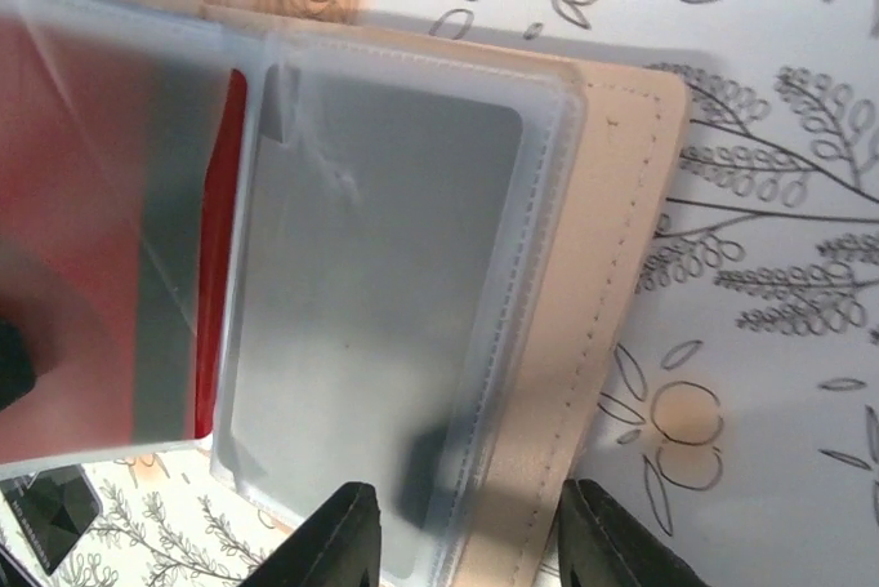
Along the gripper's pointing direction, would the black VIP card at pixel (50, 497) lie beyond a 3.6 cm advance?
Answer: Yes.
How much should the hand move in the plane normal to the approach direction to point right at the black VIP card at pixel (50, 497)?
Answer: Left by 14.3 cm, down by 6.3 cm.
